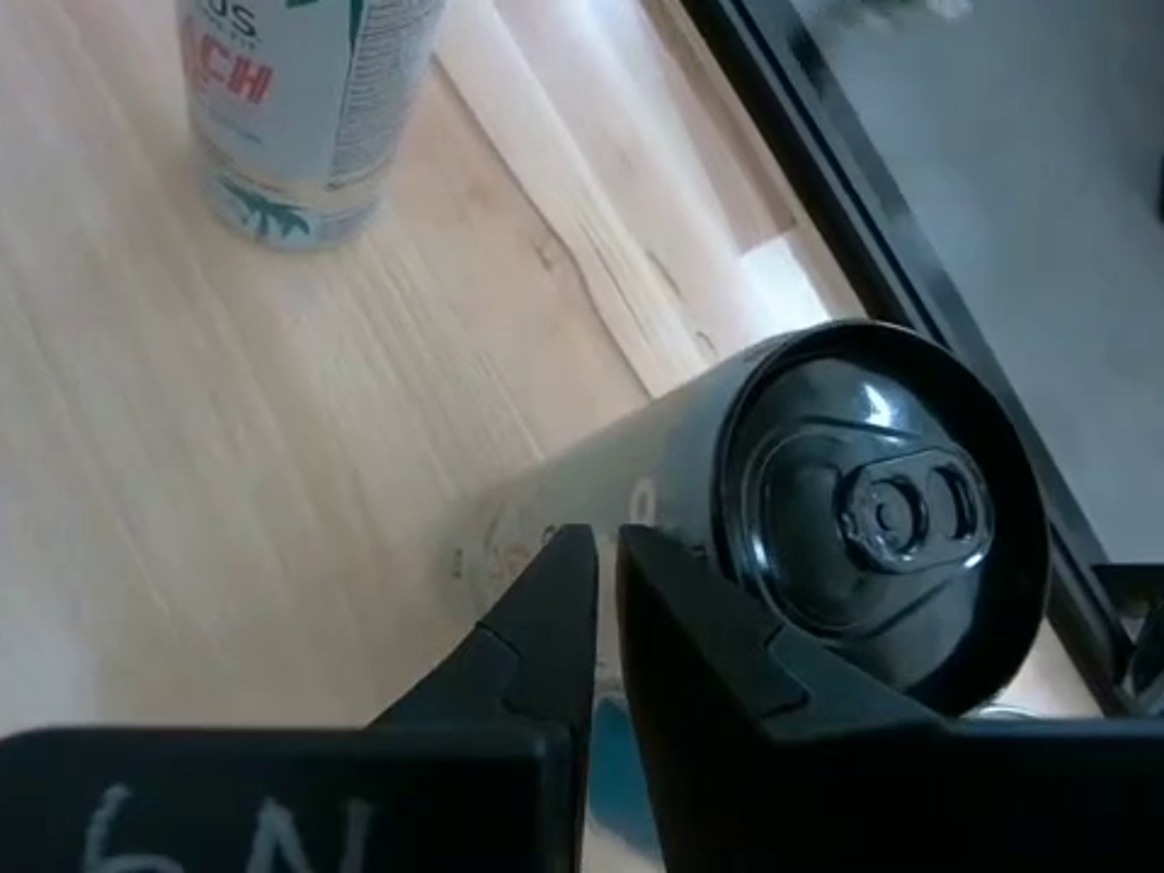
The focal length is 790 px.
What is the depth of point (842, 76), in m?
1.66
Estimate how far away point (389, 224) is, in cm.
25.8
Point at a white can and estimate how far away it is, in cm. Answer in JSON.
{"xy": [304, 69], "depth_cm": 16.0}
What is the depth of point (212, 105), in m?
0.18
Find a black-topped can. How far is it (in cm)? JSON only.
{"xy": [828, 464], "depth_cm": 11.2}
